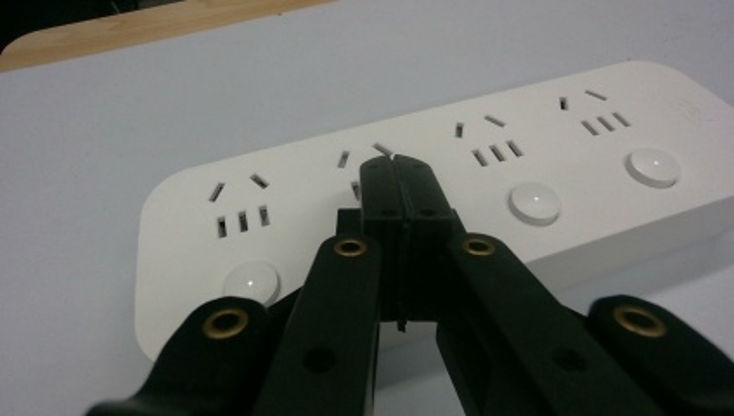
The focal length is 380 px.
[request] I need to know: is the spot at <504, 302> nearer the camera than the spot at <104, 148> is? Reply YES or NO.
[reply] YES
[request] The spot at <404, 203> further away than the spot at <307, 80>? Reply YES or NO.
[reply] NO
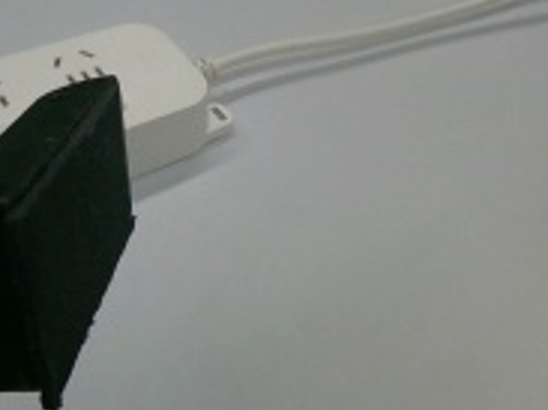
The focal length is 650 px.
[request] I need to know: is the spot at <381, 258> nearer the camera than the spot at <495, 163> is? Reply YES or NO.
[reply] YES
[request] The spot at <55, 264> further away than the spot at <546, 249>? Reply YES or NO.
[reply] NO
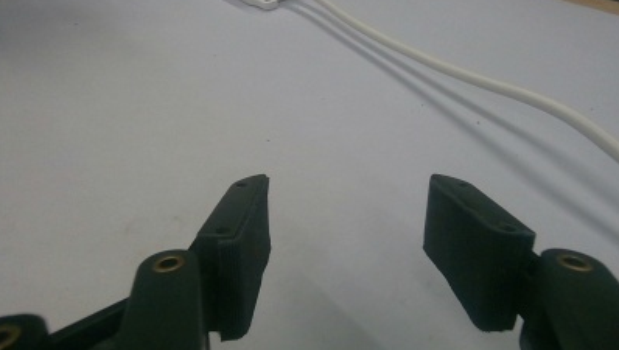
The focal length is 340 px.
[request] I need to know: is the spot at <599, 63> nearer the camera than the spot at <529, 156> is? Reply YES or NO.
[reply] NO
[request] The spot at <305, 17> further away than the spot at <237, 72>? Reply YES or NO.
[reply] YES
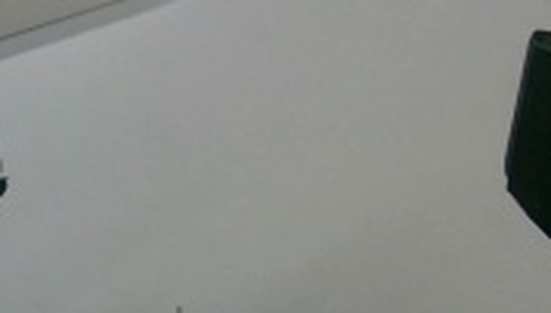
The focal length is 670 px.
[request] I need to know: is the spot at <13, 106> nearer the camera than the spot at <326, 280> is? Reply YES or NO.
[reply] NO
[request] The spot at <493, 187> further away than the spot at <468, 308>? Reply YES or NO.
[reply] YES
